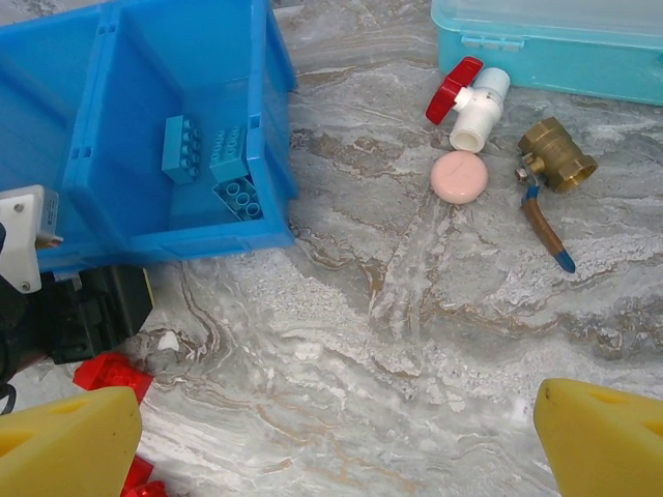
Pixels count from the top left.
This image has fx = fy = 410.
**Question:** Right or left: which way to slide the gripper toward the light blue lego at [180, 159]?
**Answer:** left

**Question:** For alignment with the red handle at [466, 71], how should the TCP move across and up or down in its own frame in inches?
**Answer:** right 4.6 inches and up 2.4 inches

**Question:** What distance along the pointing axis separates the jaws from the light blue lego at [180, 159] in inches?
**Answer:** 13.1 inches

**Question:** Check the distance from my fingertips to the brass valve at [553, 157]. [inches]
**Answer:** 12.6 inches

